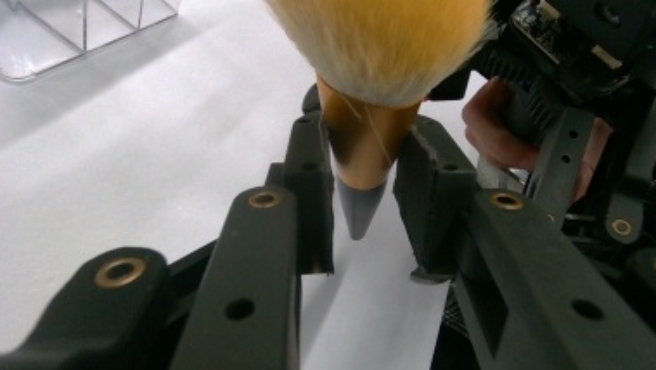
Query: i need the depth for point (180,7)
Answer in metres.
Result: About 0.289 metres.
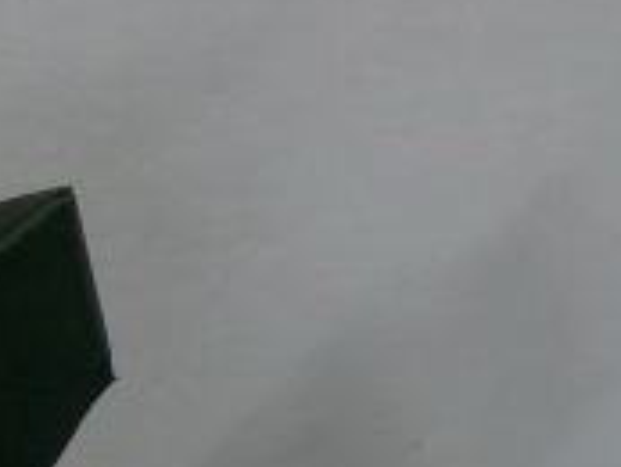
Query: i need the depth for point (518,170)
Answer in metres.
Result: About 0.166 metres.
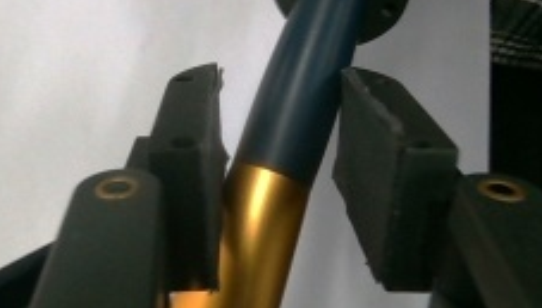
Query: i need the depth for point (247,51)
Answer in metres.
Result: About 0.188 metres.
